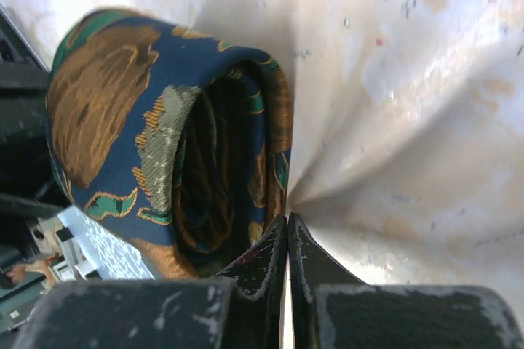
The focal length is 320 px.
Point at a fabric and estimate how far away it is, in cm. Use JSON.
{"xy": [169, 103], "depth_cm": 8.6}
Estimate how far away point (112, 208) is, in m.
0.103
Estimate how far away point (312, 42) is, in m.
0.105
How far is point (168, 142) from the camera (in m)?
0.086
